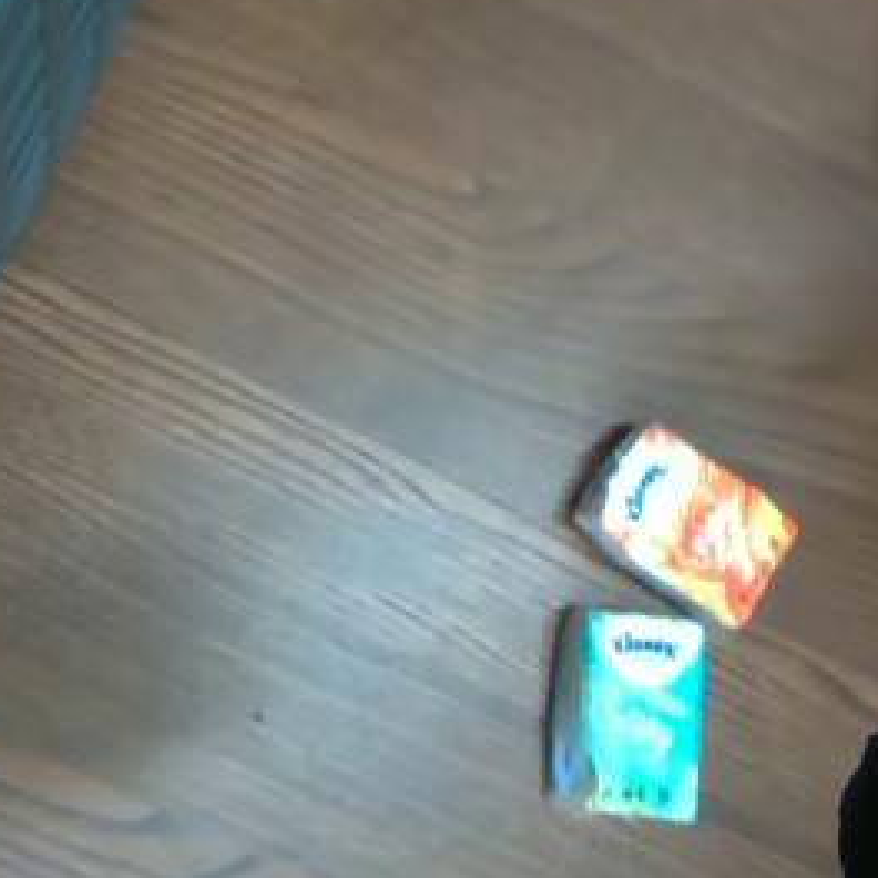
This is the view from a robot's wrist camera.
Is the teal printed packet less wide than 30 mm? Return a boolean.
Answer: false
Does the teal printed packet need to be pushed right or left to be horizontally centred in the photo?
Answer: left
